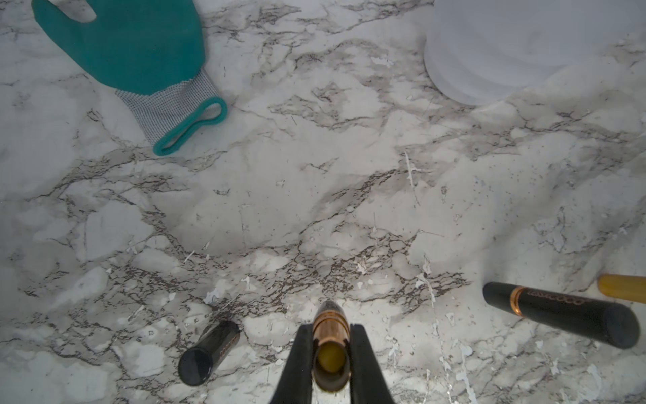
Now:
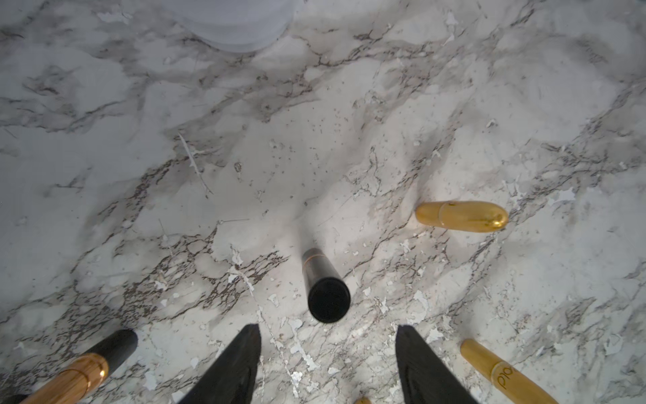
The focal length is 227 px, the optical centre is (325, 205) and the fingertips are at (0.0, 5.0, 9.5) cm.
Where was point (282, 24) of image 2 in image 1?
[511, 93]
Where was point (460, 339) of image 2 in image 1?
out of view
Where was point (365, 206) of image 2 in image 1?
[548, 258]
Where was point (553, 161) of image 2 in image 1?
out of view
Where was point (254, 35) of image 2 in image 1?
[484, 95]
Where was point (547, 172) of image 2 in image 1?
out of view
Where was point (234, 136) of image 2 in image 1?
[446, 165]
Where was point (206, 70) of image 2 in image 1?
[436, 110]
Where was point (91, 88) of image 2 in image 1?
[353, 104]
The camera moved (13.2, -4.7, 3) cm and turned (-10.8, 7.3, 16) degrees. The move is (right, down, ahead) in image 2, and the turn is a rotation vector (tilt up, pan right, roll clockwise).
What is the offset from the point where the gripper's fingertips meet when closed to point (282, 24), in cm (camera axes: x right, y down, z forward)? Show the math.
In image 1: (511, 93)
Lens distortion: small
Corrected for the turn = (511, 93) rotated by (10.8, -7.3, -16) degrees = (444, -1)
Parallax in x = 444 - 282 = 162 px
Pixels from centre = 444 - 325 = 119 px
Depth = (focal length * move right - pixels from centre * move ahead) / parallax = (227 * 13.2 - 119 * 3) / 162 = (2996.4 - 357) / 162 = 2639.4 / 162 = 16.3 cm
Right of the camera: about -3.1 cm
Down from the camera: about -12.2 cm
From the fingertips = (right, down, depth) - fingertips = (-3.1, -12.2, 16.3) - (0.0, 5.0, 9.5) = (-3.1, -17.2, 6.8) cm
Between the fingers? no
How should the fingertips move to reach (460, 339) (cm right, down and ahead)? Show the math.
In image 1: out of view, so can't triangulate
Depth: about 20.1 cm
Right of the camera: about 11.9 cm
Down from the camera: about 11.1 cm
From the fingertips = (right, down, depth) - fingertips = (11.9, 11.1, 20.1) - (0.0, 5.0, 9.5) = (11.9, 6.1, 10.6) cm
Between the fingers? no
